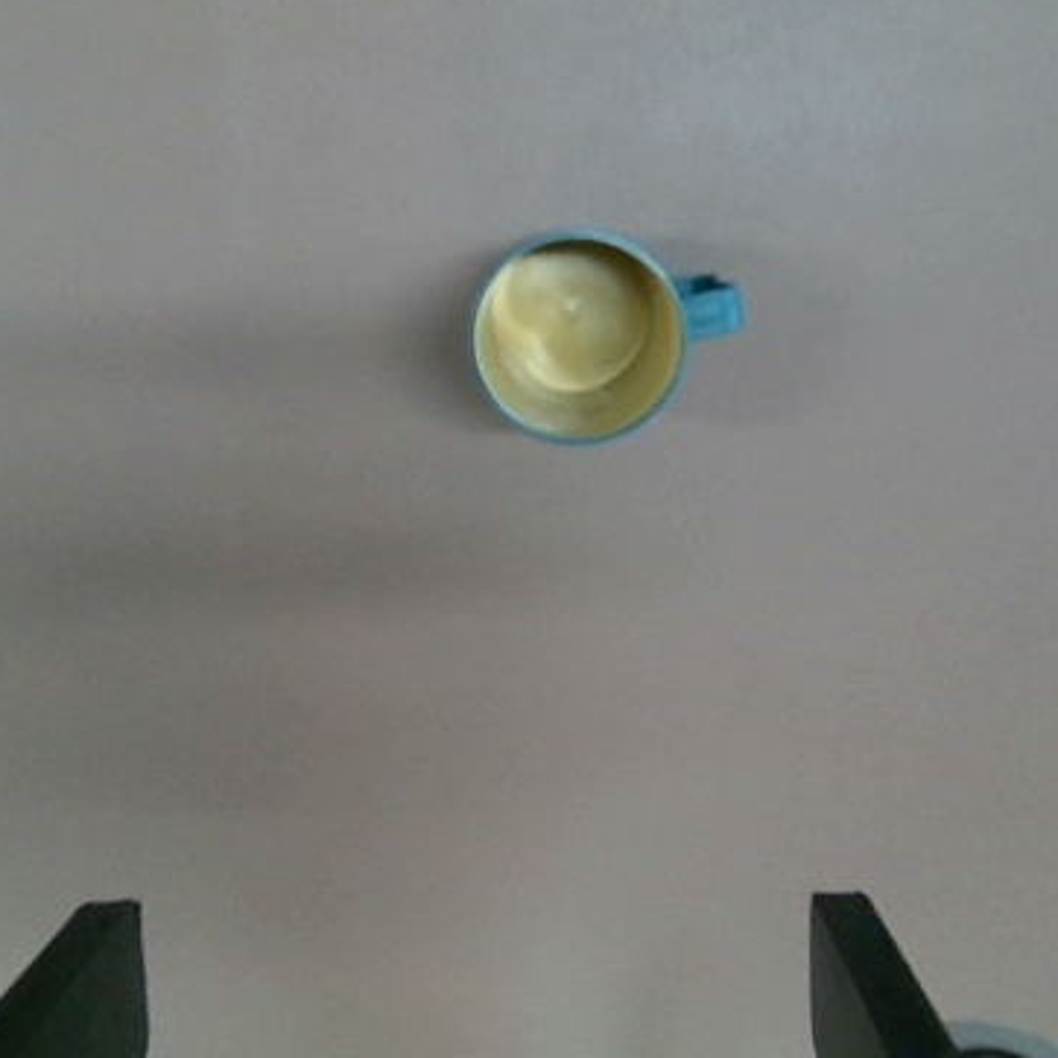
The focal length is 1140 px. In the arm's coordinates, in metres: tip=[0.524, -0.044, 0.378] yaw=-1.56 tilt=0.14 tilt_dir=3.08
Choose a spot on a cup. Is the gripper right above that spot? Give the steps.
Cup: at (583, 322)
Spot straight below the gripper: (530, 427)
Error right in the picture ≈ 0.025 m
Error up in the picture ≈ 0.049 m
Picture right, in the arm's axes = (cos(yaw), sin(yaw)) = (cos(-1.56), sin(-1.56)) = (0.011, -1.000)
Picture up, in the arm's axes = (-sin(yaw), cos(yaw)) = (1.000, 0.011)
Move = error right · picture right + error up · picture up = 0.025 · (0.011, -1.000) + 0.049 · (1.000, 0.011) = (0.049, -0.024) m
New position = tip + move = (0.524, -0.044) + (0.049, -0.024) = (0.573, -0.068) m
Length of the move = √(0.049² + (-0.024)²) = 0.055 m
Lined up (within 0.02 m)? 0.055 ≥ 0.02, so no
